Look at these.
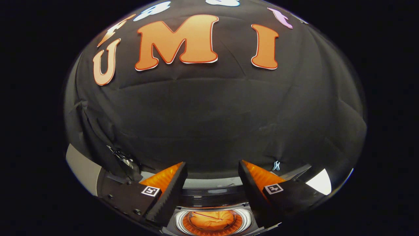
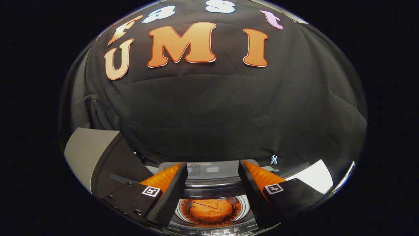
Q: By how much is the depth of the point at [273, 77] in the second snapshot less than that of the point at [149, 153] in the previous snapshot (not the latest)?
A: 5.6 inches
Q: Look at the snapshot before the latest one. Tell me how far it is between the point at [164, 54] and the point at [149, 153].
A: 30.7 inches
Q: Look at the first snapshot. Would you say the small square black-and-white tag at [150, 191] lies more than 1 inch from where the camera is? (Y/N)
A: Y
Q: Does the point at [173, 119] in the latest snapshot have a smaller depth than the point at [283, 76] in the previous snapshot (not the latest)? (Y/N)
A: N
